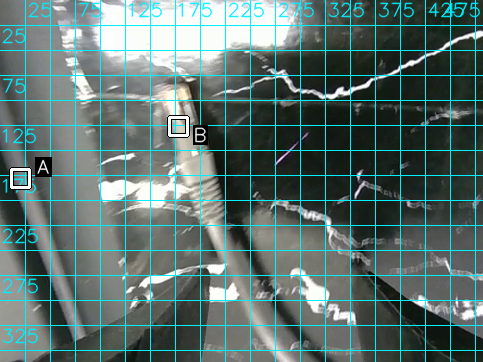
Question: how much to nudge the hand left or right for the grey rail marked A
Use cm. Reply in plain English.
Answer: The left/right displacement of the grey rail marked A relative to the tool tip is 9.6 cm to the left.

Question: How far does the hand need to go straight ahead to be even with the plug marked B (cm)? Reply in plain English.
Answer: In the pointing direction, the distance still to close between the jaws and the plug marked B is 2.1 cm.

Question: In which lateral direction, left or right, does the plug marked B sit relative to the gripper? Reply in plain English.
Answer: For alignment with the plug marked B, the direction of travel is left.

